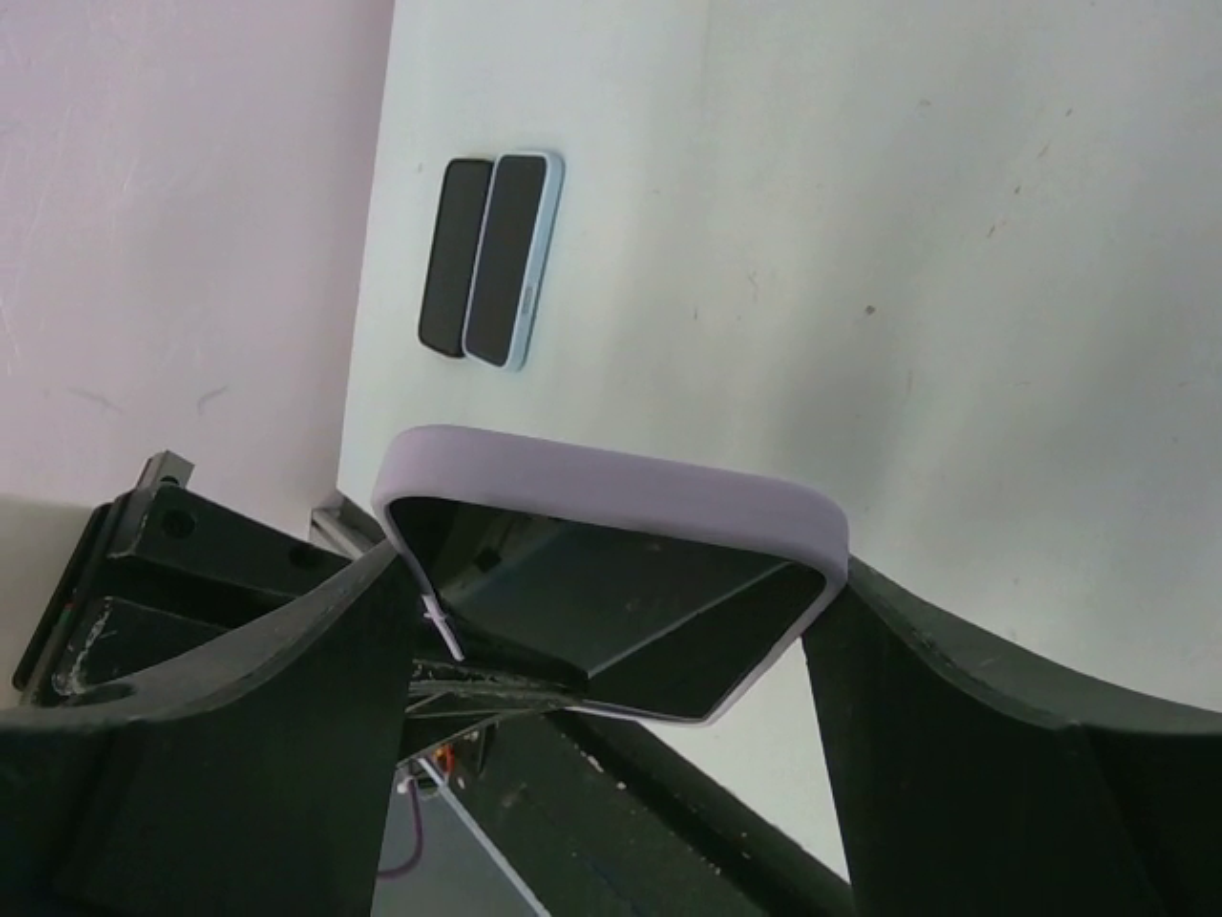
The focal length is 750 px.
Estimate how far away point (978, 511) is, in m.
0.29
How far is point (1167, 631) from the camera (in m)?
0.24
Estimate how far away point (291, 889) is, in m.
0.09
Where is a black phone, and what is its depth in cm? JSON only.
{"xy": [468, 176], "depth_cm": 57.4}
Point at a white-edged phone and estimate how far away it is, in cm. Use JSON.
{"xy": [524, 195], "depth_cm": 51.4}
